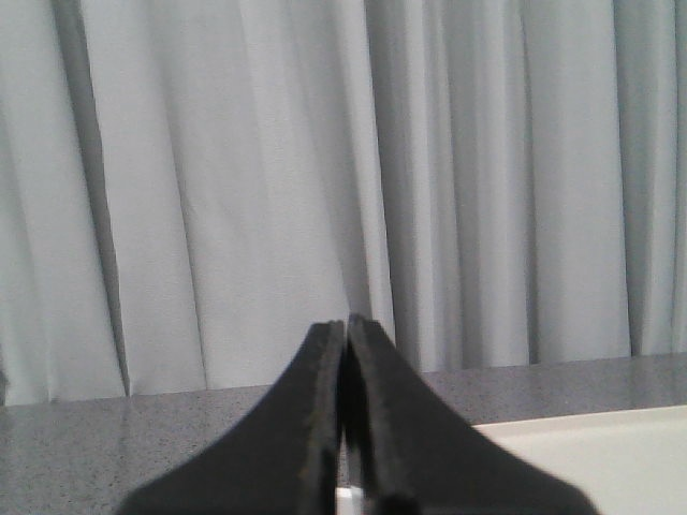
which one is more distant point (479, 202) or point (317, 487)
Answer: point (479, 202)
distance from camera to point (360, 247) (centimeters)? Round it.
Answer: about 66 centimetres
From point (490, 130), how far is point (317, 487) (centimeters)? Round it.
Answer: about 65 centimetres
